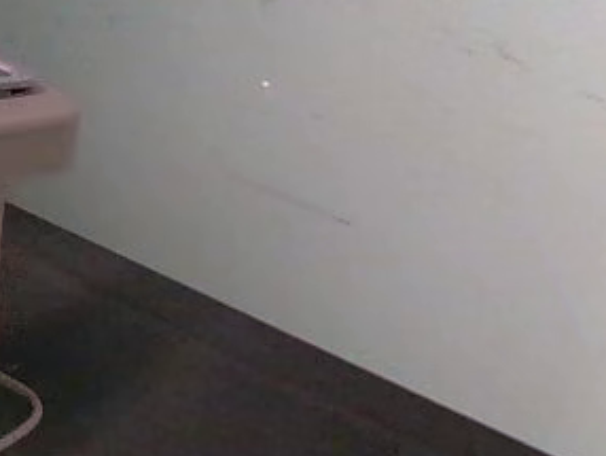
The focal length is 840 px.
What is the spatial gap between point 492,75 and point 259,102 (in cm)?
20.8

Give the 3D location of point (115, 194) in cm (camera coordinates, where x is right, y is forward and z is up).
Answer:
(-17.9, 84.1, 3.1)

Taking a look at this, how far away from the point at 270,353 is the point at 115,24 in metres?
0.47

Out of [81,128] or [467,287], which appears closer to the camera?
[467,287]

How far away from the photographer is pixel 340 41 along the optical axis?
0.71m

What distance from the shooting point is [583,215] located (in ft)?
2.17

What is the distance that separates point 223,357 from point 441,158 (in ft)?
1.14

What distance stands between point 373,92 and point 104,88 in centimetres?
26.3

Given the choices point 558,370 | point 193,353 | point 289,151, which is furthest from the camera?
point 289,151

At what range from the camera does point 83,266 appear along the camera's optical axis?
0.47 meters

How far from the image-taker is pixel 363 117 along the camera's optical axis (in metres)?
0.72

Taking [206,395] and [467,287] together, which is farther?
[467,287]

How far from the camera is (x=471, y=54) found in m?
0.67

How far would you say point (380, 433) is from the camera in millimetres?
381

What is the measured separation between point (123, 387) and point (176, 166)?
44.7 centimetres

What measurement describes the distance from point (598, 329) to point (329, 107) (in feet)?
0.98

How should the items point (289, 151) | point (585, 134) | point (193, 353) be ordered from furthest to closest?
point (289, 151) > point (585, 134) > point (193, 353)

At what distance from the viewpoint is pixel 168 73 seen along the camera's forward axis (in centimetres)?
78.2

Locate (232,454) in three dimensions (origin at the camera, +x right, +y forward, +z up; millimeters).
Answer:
(-29, 348, -95)

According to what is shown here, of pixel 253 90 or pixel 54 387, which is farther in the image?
pixel 253 90

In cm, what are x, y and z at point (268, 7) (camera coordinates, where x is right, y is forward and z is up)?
(-2.7, 72.8, 18.3)

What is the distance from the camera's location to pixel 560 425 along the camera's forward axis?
2.354ft

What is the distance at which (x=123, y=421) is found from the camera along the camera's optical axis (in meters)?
0.36
